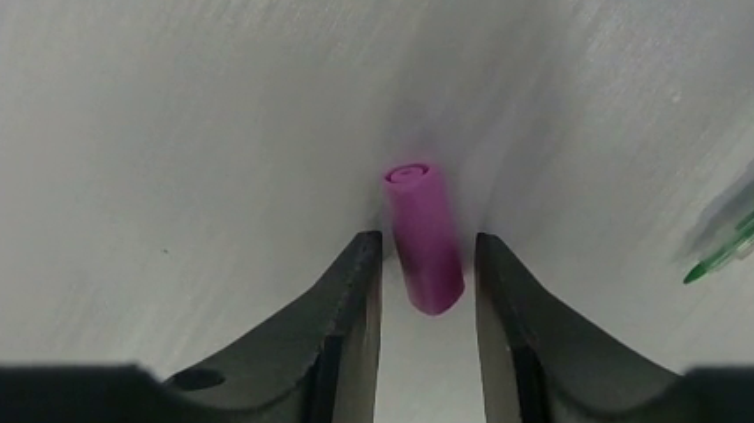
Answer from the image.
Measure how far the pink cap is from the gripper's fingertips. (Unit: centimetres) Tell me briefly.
Around 0.8 centimetres, I'd say.
